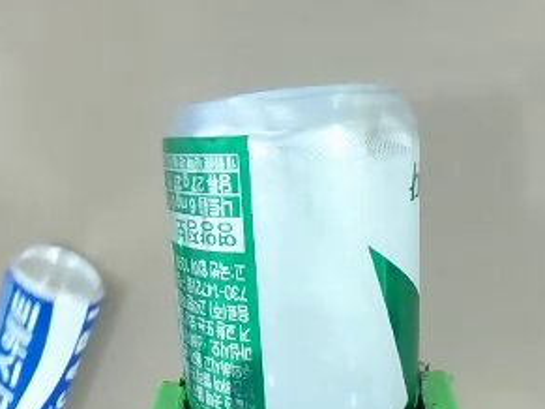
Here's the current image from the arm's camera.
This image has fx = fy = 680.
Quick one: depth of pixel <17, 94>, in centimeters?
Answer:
36.1
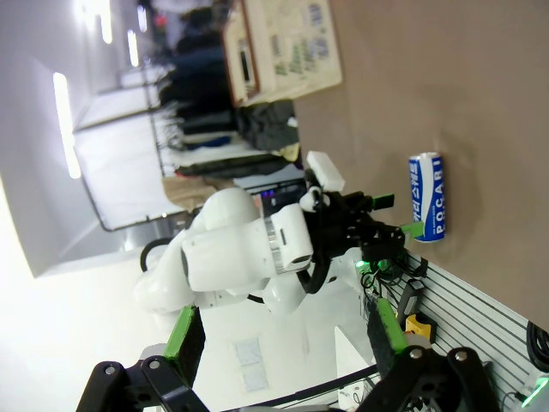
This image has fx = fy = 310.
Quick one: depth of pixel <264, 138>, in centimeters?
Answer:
169.1
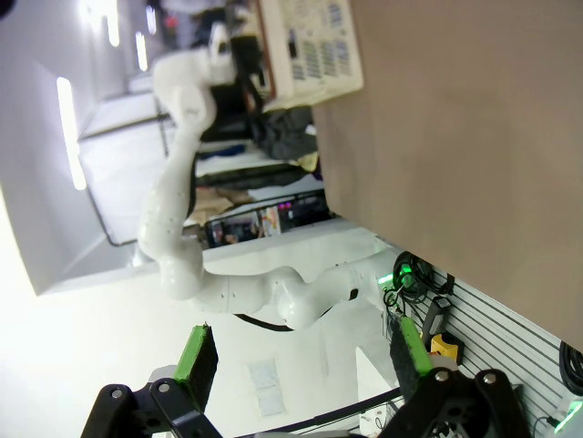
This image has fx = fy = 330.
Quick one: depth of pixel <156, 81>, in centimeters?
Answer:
63.4
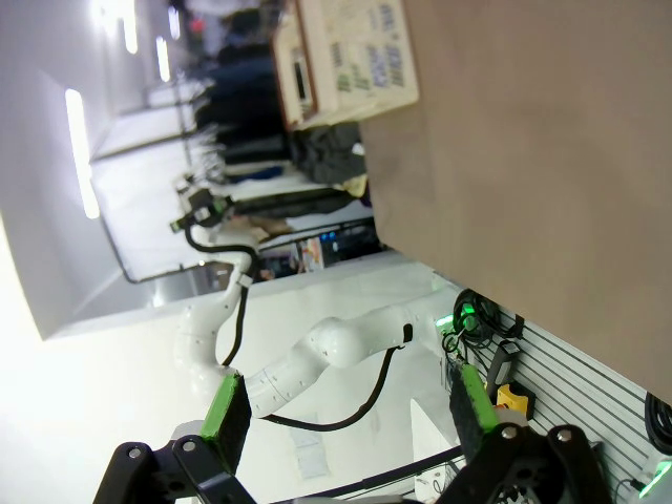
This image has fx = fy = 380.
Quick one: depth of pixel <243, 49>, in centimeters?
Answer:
176.4
